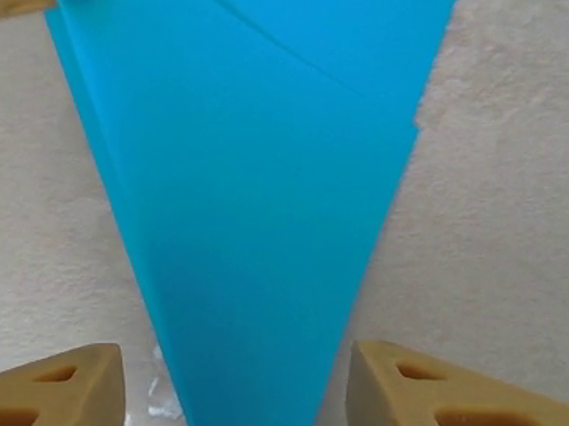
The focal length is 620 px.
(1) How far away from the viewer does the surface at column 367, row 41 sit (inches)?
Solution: 5.4 in
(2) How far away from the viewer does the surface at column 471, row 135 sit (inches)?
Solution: 5.5 in
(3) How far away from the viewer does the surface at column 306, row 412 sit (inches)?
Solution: 5.1 in
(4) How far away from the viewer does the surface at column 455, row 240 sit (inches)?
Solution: 5.4 in
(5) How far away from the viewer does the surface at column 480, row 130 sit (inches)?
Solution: 5.5 in
